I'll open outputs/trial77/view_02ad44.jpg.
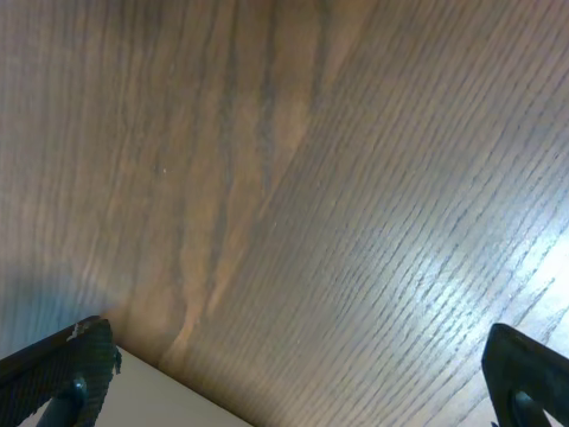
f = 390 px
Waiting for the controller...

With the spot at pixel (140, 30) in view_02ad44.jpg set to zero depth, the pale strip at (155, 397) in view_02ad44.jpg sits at 63 mm.
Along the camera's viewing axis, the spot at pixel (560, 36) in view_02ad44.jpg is 150 mm out.
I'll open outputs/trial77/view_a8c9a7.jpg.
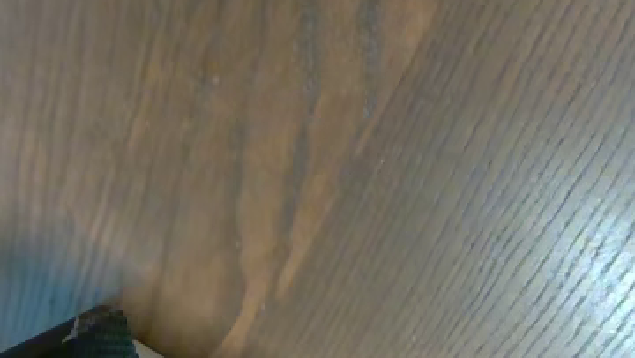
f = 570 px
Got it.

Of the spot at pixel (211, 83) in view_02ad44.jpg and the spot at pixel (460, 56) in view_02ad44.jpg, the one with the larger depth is the spot at pixel (211, 83) in view_02ad44.jpg.
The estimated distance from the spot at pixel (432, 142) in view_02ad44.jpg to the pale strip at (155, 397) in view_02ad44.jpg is 232 mm.
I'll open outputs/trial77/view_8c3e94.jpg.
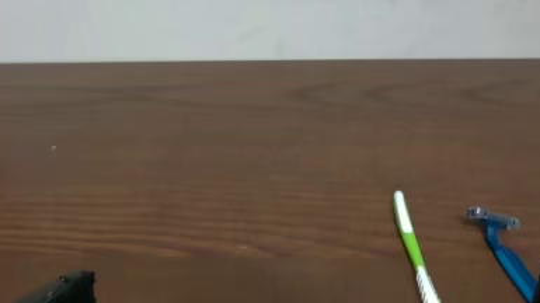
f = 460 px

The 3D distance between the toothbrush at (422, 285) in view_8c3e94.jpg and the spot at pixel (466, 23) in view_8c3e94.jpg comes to 403 mm.
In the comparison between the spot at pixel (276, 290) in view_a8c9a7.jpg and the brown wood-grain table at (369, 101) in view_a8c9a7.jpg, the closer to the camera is the brown wood-grain table at (369, 101) in view_a8c9a7.jpg.
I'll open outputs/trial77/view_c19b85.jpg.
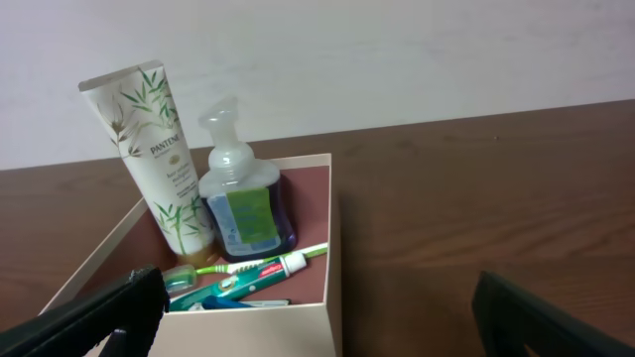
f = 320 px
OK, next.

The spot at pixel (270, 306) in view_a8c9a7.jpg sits 253 mm from the camera.
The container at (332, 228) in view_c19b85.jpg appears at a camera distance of 257 mm.
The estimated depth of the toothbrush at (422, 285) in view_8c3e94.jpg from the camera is 285 mm.
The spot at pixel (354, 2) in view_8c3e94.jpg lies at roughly 559 mm from the camera.
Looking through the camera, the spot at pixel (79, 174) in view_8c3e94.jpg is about 429 mm away.
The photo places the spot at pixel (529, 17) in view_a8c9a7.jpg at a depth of 170 mm.
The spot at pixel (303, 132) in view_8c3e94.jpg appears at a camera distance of 461 mm.
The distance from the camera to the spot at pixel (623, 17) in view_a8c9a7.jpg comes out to 160 mm.
